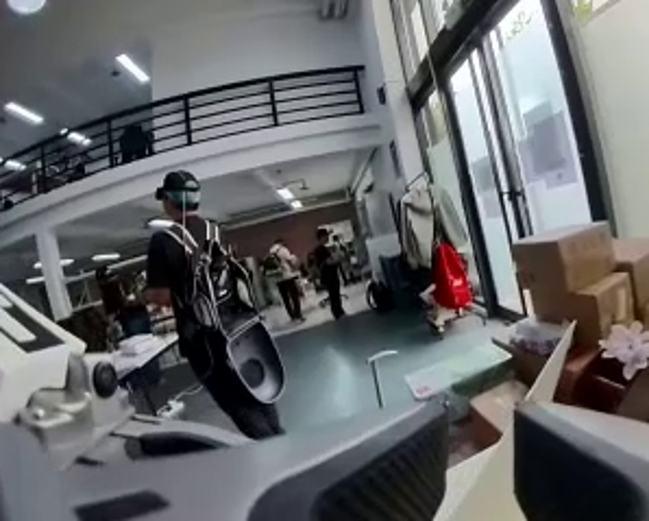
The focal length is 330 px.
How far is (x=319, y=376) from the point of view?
3.046m

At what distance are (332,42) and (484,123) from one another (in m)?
4.050

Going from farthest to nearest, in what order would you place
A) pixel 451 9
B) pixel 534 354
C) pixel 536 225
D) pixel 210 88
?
1. pixel 210 88
2. pixel 451 9
3. pixel 536 225
4. pixel 534 354

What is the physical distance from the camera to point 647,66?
0.740 meters

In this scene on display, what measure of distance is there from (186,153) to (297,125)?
161.9 centimetres

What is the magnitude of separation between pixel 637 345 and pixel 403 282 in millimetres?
3678

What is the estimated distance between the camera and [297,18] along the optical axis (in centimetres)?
500.0

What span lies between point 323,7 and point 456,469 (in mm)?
6344

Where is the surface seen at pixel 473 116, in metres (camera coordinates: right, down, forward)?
(1.127, -1.189, 2.331)

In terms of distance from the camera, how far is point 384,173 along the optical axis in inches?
189.09

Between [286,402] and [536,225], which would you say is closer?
[536,225]

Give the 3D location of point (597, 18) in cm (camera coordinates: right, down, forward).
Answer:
(112.1, -115.4, 91.3)

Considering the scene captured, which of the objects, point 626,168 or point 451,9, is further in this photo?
point 451,9

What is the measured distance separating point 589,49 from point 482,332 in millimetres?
2296

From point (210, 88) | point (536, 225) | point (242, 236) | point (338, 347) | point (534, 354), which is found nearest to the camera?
point (534, 354)

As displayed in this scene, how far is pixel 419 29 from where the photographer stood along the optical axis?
320.9 centimetres

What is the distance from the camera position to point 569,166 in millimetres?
1371

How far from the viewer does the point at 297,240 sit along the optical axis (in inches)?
239.83

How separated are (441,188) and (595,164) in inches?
67.92

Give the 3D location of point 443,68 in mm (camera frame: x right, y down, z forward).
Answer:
(952, -1775, 2613)

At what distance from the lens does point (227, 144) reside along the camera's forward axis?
15.868 feet

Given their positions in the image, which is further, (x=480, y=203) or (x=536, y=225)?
(x=480, y=203)

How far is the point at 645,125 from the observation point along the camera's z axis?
838mm
